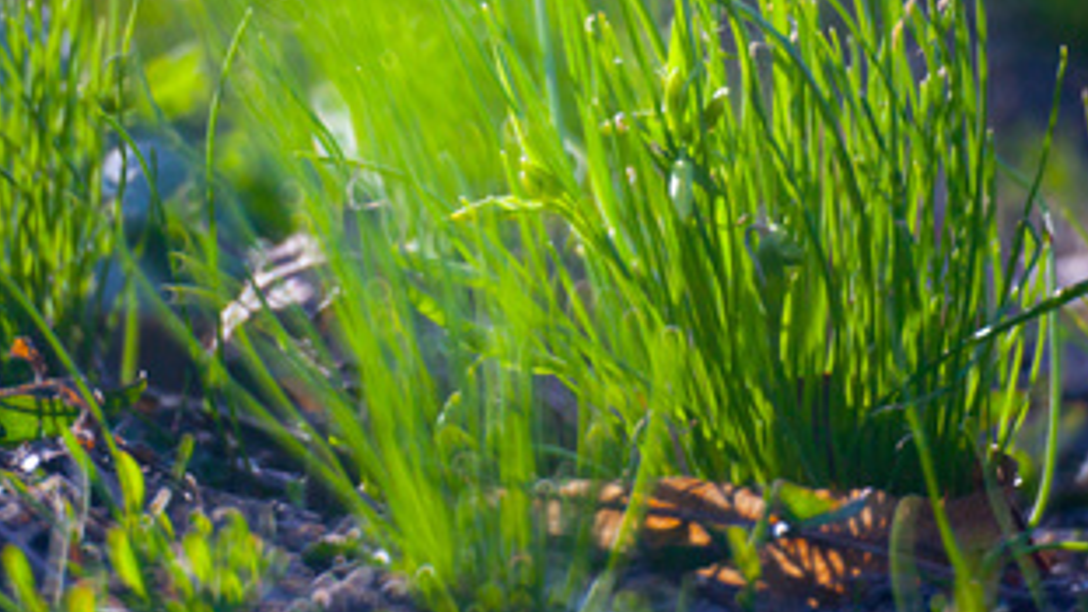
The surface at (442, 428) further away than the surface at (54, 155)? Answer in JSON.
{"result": false}
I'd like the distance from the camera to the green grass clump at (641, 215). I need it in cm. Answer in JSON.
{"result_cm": 57.2}
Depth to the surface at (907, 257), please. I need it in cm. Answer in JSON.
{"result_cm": 55.6}
